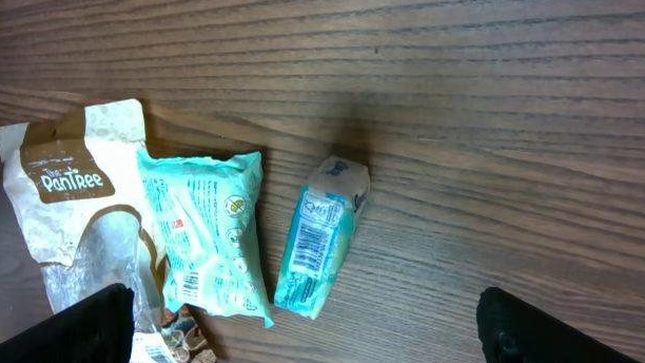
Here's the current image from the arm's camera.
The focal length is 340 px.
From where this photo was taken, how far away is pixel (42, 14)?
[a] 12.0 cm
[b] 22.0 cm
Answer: b
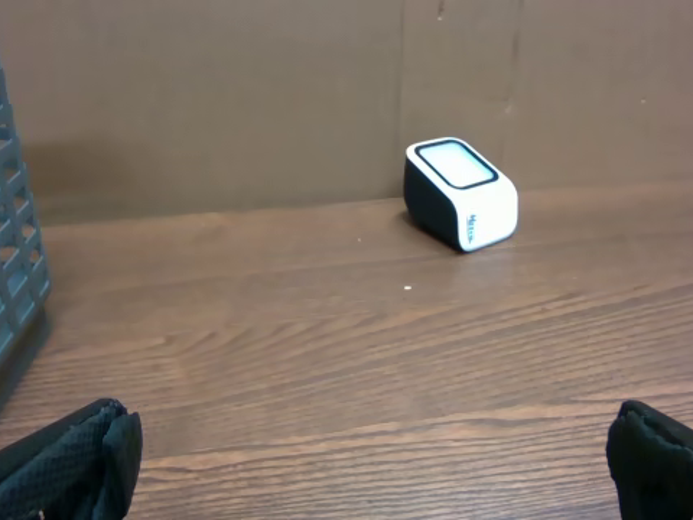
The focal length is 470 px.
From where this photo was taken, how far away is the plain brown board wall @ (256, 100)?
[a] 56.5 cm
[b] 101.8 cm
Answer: a
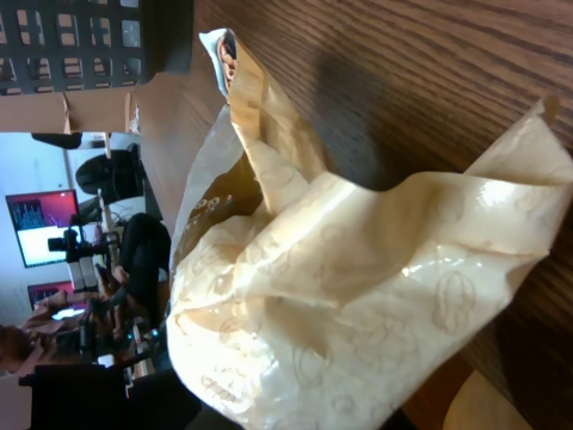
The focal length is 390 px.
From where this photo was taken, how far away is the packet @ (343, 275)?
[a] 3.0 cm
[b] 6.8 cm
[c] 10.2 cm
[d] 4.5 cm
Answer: b
